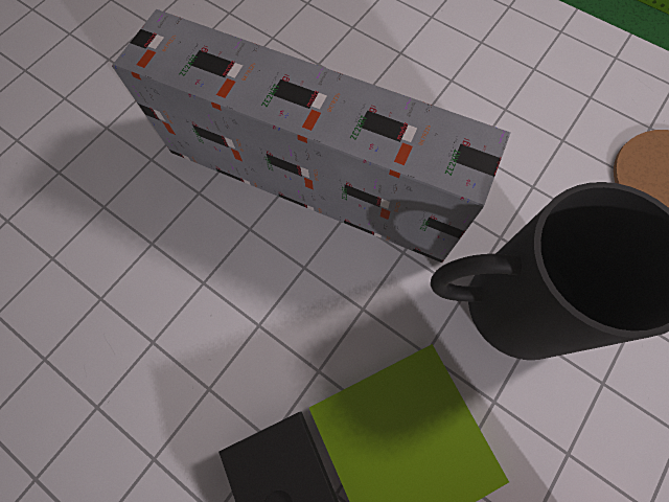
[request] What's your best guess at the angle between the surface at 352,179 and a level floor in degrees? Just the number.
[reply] 90
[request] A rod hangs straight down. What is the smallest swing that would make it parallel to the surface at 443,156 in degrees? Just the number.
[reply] 90
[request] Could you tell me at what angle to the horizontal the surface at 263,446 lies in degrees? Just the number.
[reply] 0
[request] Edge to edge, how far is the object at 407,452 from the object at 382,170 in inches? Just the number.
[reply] 2
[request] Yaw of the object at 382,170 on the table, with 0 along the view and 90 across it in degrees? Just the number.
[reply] 63
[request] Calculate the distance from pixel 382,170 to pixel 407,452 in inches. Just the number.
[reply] 7
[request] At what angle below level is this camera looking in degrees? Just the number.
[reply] 70
